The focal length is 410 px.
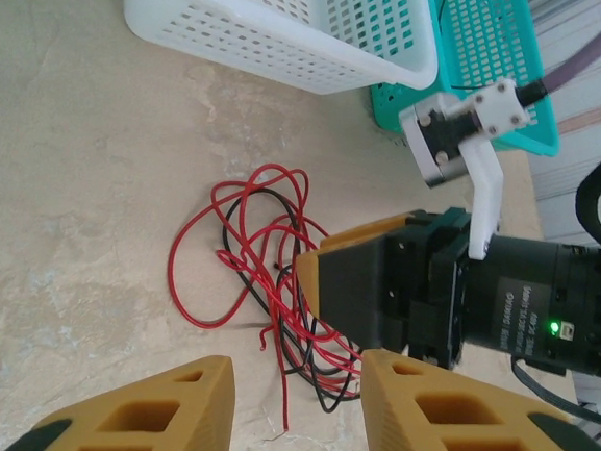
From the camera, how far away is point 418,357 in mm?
184

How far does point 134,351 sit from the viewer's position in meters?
0.246

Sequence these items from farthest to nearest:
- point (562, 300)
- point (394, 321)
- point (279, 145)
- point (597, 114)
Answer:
point (597, 114) → point (279, 145) → point (394, 321) → point (562, 300)

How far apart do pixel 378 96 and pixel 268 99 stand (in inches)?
5.47

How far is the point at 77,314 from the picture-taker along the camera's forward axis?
230mm

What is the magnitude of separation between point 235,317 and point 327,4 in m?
0.322

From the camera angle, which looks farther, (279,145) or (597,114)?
(597,114)

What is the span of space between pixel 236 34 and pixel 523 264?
0.705 feet

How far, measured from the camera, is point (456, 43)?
0.592 m

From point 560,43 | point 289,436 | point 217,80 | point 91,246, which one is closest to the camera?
point 91,246

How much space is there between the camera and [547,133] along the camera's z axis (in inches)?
19.92

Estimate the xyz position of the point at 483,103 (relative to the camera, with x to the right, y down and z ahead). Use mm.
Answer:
(77, -51, 170)

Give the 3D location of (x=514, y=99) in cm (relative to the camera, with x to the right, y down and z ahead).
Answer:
(8.6, -5.1, 16.3)

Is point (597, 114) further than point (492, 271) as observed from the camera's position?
Yes

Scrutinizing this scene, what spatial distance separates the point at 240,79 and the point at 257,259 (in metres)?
0.156

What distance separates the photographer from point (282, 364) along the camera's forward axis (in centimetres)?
30.9

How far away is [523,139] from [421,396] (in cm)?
43.8

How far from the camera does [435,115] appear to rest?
18.1 cm

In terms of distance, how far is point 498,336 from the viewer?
0.184 m

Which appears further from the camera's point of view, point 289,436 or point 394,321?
point 289,436

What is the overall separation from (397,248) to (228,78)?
0.221 m

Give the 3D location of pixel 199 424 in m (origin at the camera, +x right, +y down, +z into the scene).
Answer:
(-0.016, 0.032, 0.064)

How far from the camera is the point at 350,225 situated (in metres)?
0.392
